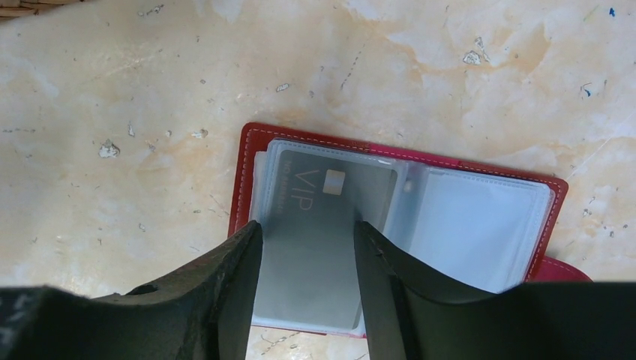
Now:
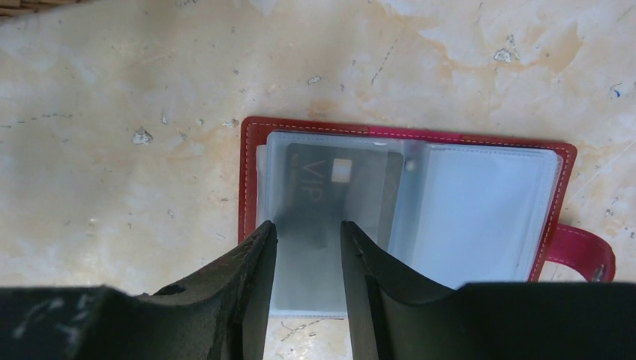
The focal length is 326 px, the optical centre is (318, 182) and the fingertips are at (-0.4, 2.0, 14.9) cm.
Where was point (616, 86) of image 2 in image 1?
[586, 86]
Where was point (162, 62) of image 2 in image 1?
[126, 73]
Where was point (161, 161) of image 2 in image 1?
[130, 174]
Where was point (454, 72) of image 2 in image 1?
[424, 75]
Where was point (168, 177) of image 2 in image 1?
[137, 190]
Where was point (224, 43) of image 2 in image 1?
[189, 52]
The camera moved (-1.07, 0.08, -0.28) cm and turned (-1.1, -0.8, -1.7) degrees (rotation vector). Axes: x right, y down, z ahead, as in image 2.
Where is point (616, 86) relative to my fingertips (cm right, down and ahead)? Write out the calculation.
Match in image 1: (586, 86)
Lens distortion: small
With the camera's turn undone = (586, 86) rotated by (1.1, 0.8, 1.7) degrees = (598, 86)
Disparity in x = 598 − 616 = -18 px
Pixels from centre = 598 − 318 = 280 px
Depth = (focal length × move right − pixels from centre × move ahead) ÷ disparity = (326 × (-1.07) − 280 × (-0.28)) ÷ (-18) = (-348.82 − (-78.4)) ÷ (-18) = -270.42 ÷ (-18) = 15.0 cm
Right of the camera ≈ 14.0 cm
Down from the camera ≈ -4.5 cm
Offset = (right, down, depth) − fingertips = (14.0, -4.5, 15.0) − (-0.4, 2.0, 14.9) = (14.4, -6.5, 0.1) cm
Between the fingers? no
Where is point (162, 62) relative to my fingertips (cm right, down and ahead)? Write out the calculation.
Match in image 1: (126, 73)
Lens distortion: small
With the camera's turn undone = (126, 73) rotated by (1.1, 0.8, 1.7) degrees = (134, 61)
Disparity in x = 134 − 162 = -28 px
Pixels from centre = 134 − 318 = -184 px
Depth = (focal length × move right − pixels from centre × move ahead) ÷ disparity = (326 × (-1.07) − (-184) × (-0.28)) ÷ (-28) = (-348.82 − 51.52) ÷ (-28) = -400.34 ÷ (-28) = 14.3 cm
Right of the camera = (x − centre x) × depth ÷ focal length = (162 − 318) × 14.3 ÷ 326 = -6.8 cm
Down from the camera = (y − centre y) × depth ÷ focal length = (62 − 182) × 14.3 ÷ 326 = -5.3 cm
Offset = (right, down, depth) − fingertips = (-6.8, -5.3, 14.3) − (-0.4, 2.0, 14.9) = (-6.4, -7.3, -0.6) cm
Between the fingers? no
